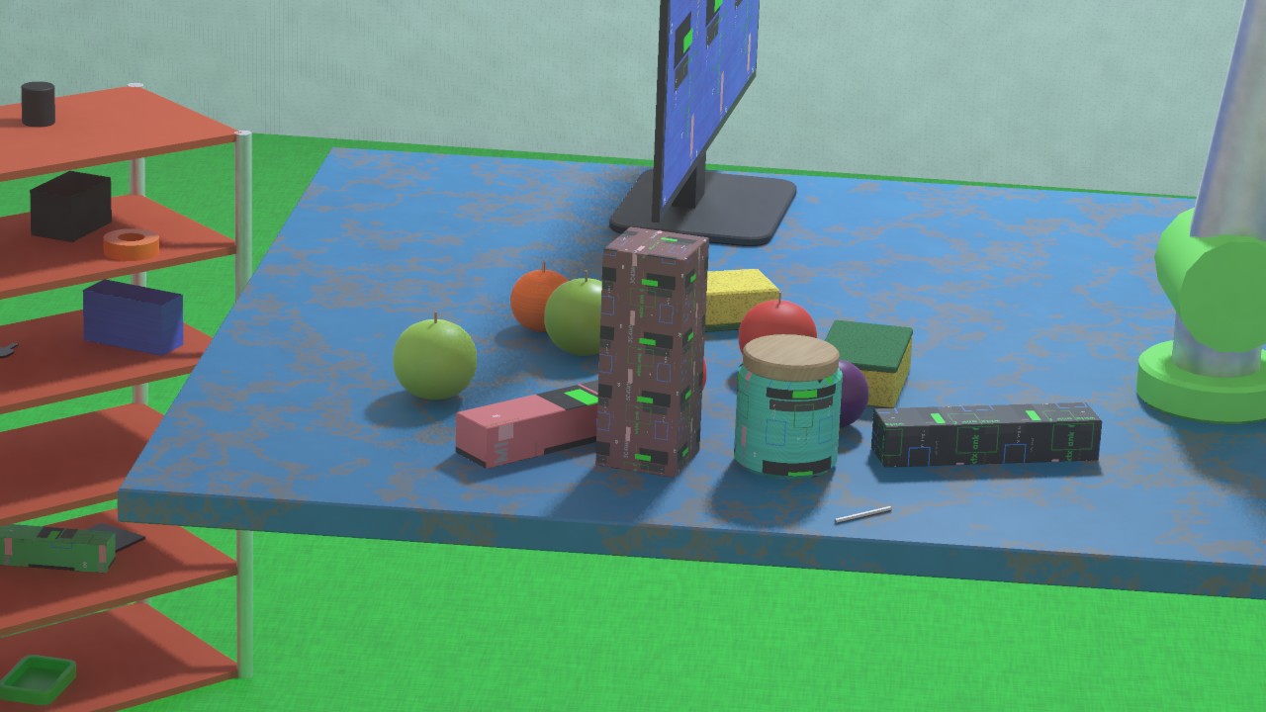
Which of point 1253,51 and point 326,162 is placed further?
point 326,162

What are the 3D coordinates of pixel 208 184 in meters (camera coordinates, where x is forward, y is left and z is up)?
(6.203, 0.784, 0.317)

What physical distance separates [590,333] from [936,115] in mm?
3379

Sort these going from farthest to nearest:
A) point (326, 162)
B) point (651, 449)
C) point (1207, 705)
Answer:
1. point (1207, 705)
2. point (326, 162)
3. point (651, 449)

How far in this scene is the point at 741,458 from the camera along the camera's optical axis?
2845 millimetres

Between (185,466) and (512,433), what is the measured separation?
0.275 meters

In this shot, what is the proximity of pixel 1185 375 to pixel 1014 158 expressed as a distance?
3393mm

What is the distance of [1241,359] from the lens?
9.864ft

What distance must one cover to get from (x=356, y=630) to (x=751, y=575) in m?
0.567

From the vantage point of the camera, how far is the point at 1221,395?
2.984 meters

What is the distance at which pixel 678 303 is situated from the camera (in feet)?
9.108

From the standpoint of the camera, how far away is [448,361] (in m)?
2.946

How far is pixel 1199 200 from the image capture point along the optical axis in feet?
9.804

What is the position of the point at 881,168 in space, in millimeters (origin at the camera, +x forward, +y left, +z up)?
(6410, -474, 357)

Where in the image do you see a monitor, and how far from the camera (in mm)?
(688, 124), 3364 mm

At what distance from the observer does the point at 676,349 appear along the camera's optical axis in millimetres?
2790

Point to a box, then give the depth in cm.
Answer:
(985, 434), 287.4 cm

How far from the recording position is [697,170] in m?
3.509

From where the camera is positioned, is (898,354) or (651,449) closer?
(651,449)
